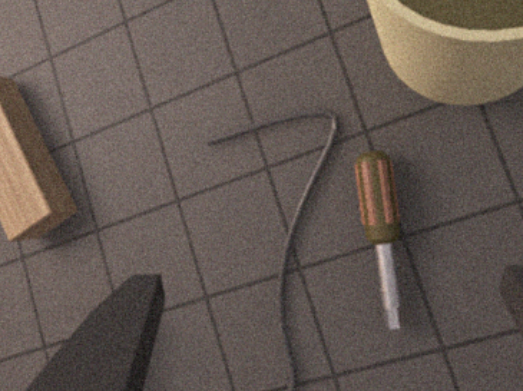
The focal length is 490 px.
gripper line-up move for the surface at <429, 390>	2.3 inches right; 5.3 inches down
which closer to hand, the block located at <12, 158> or the screwdriver located at <381, 227>	the screwdriver
the surface at <429, 390> approach depth from fingertips	2.4 inches
